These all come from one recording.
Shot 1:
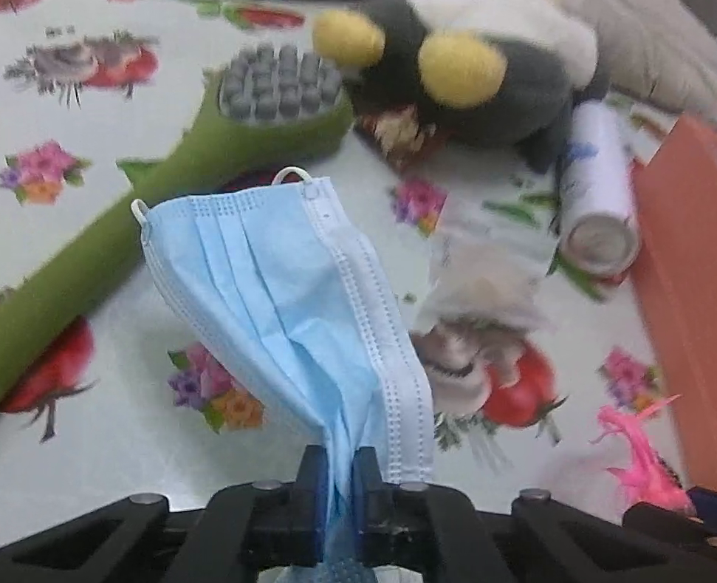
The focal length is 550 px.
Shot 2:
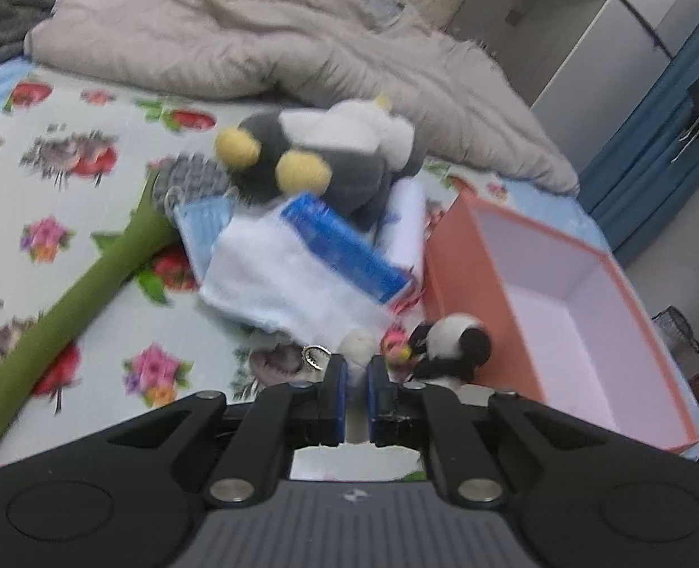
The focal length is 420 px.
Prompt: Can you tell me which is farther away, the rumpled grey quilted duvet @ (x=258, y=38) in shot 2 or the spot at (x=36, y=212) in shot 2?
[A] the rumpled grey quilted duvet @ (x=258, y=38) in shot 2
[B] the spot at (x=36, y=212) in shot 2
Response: [A] the rumpled grey quilted duvet @ (x=258, y=38) in shot 2

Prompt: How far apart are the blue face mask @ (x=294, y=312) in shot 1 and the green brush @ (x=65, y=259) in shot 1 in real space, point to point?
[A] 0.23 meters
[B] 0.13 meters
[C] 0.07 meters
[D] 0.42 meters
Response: [B] 0.13 meters

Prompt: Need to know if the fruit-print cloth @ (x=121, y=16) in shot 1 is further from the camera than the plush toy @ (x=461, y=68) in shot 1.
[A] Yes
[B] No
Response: [A] Yes

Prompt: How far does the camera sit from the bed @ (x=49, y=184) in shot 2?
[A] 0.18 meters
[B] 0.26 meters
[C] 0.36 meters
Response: [C] 0.36 meters

